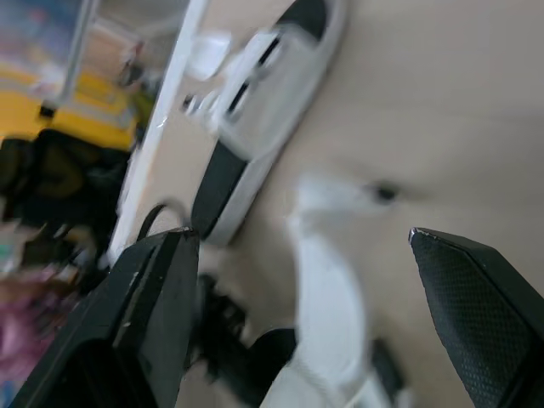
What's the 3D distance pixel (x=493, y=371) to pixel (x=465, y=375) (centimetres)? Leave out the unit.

1.1

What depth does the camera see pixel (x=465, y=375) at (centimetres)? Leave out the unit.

7.4

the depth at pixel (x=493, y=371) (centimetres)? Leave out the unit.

6.4

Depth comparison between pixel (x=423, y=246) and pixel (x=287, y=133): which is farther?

pixel (x=287, y=133)

